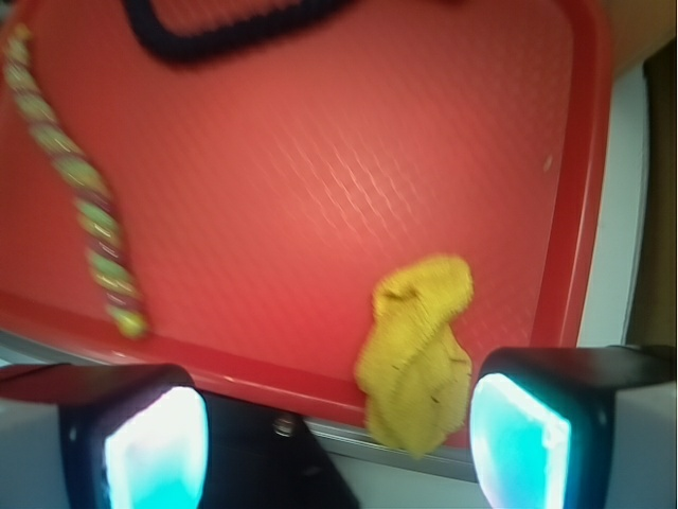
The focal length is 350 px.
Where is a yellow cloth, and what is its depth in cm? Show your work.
Location: (413, 370)
Edges: (412, 455), (415, 265)
Size in the image = √((415 - 412)² + (455 - 265)²) = 190 px
True size ≈ 10.7 cm
Depth = focal length × true size / size in the image = 350 × 10.7 / 190 = 19.7 cm
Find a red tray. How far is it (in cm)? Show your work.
Location: (283, 172)
Edges: (305, 31), (305, 414)
Size in the image = 414 - 31 = 383 px
True size ≈ 23.9 cm
Depth = focal length × true size / size in the image = 350 × 23.9 / 383 = 21.8 cm
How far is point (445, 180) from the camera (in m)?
0.221
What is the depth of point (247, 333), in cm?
21.5
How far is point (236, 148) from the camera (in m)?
0.221
